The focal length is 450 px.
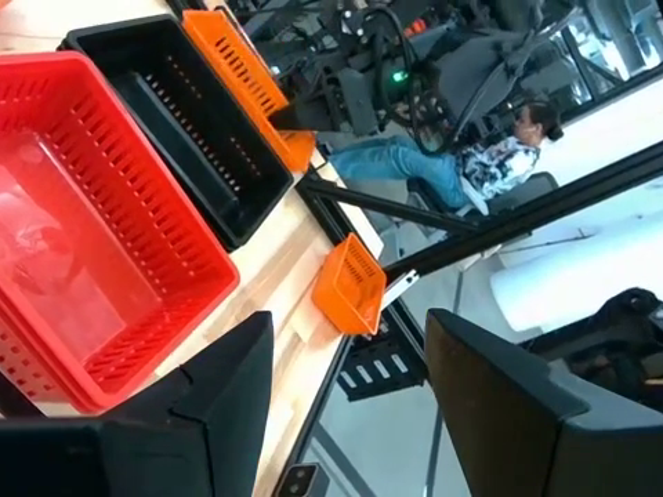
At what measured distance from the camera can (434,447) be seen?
2.49 metres

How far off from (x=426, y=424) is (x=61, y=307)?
2.58 meters

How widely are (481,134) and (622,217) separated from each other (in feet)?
10.82

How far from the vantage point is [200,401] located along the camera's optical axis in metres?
0.06

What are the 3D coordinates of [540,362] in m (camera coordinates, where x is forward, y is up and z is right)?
(0.078, -0.020, 0.036)

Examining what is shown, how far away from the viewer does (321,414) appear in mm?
617

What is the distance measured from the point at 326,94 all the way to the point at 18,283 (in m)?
0.31

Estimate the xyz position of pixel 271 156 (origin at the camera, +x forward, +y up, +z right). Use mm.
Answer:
(362, 74, -49)

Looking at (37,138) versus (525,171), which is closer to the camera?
(37,138)

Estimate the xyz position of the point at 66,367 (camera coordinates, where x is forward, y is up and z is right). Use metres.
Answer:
(0.173, -0.048, -0.107)

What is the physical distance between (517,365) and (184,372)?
55 millimetres

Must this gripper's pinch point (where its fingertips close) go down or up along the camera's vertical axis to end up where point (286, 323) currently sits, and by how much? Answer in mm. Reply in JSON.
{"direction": "down", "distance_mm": 87}

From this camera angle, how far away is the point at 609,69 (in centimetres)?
441.9

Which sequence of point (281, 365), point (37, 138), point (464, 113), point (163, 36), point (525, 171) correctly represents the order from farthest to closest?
point (525, 171) → point (281, 365) → point (464, 113) → point (163, 36) → point (37, 138)

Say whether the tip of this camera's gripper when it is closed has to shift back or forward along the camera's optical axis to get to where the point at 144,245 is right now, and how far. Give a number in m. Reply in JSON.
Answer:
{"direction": "forward", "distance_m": 0.156}

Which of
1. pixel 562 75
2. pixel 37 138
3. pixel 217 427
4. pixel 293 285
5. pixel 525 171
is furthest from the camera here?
pixel 562 75

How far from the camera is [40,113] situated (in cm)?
23.8

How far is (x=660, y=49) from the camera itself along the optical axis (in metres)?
4.41

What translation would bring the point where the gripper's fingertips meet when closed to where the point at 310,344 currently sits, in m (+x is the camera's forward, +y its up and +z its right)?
(0.547, -0.121, -0.037)

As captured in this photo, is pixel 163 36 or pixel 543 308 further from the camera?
pixel 543 308

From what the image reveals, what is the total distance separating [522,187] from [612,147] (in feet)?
7.63

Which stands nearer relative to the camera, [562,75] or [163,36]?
[163,36]

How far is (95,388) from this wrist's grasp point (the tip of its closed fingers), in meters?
0.13

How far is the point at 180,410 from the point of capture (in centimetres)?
5.9

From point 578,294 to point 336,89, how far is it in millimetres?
4997

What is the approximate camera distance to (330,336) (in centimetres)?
70.7

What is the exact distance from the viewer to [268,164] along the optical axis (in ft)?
1.20
